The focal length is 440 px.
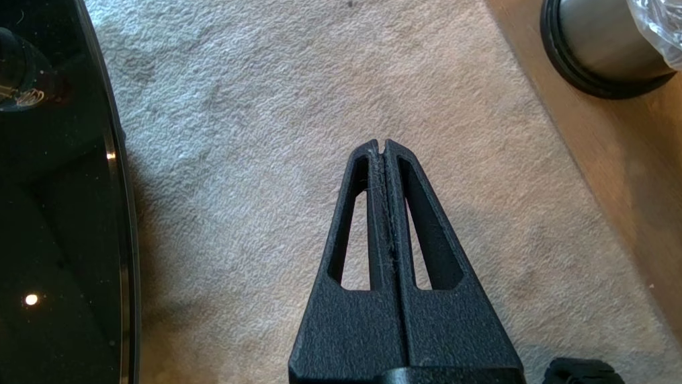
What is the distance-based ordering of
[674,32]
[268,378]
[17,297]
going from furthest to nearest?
[268,378] > [674,32] > [17,297]

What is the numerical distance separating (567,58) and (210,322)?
0.654 meters

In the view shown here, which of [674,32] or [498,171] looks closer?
[674,32]

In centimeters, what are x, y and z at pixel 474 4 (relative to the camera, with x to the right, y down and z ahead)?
(20.4, -28.7, 66.4)

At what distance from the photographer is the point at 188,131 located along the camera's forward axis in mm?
650

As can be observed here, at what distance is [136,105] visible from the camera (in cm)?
65.0

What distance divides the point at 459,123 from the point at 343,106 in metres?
0.177

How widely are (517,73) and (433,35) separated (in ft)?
0.460

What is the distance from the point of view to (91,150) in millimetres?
214

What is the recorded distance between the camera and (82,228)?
0.696 feet

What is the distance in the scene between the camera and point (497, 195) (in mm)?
659

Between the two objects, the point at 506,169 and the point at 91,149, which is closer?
the point at 91,149

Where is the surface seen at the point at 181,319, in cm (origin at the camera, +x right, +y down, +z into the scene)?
(-23.1, 18.4, 64.3)

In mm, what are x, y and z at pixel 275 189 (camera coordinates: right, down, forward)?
(-96, -3, 652)

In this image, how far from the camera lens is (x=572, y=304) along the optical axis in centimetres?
65.7

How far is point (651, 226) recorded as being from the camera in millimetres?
663

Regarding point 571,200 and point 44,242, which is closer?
point 44,242

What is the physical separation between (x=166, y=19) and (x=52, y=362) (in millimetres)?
571

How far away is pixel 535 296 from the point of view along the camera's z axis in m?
0.656

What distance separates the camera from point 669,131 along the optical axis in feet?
2.185

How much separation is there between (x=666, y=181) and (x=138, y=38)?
82.9 cm

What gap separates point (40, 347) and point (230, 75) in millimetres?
507

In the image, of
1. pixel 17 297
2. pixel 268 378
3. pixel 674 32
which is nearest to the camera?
pixel 17 297
